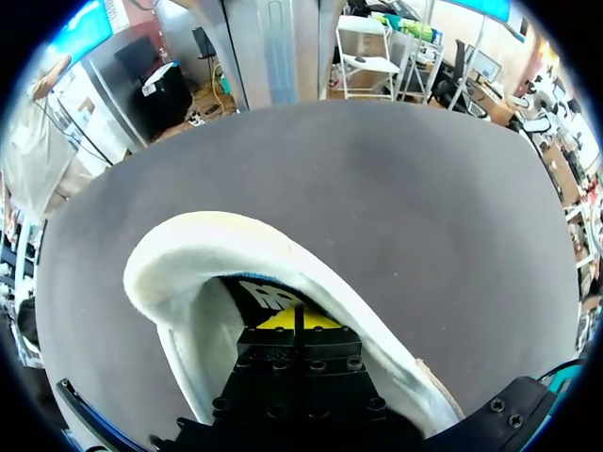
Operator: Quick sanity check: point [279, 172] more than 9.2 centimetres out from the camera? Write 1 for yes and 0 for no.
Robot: 1
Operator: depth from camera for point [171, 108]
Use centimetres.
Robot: About 127.2 centimetres.
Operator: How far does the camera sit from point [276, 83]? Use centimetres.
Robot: About 42.1 centimetres.
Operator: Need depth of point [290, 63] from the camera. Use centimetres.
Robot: About 37.0 centimetres.
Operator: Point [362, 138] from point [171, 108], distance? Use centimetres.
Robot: About 190.6 centimetres.
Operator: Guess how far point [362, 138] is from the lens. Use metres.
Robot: About 0.205 metres.
